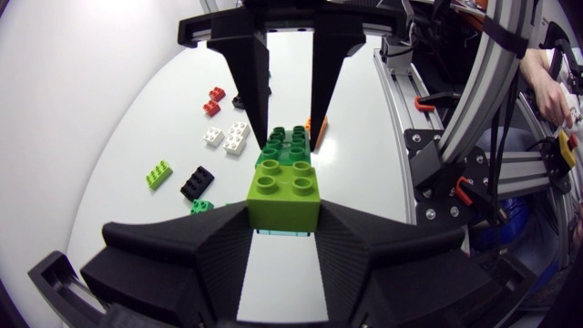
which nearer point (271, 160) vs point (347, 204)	point (271, 160)
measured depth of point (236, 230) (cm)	7.3
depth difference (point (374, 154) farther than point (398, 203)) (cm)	5.6
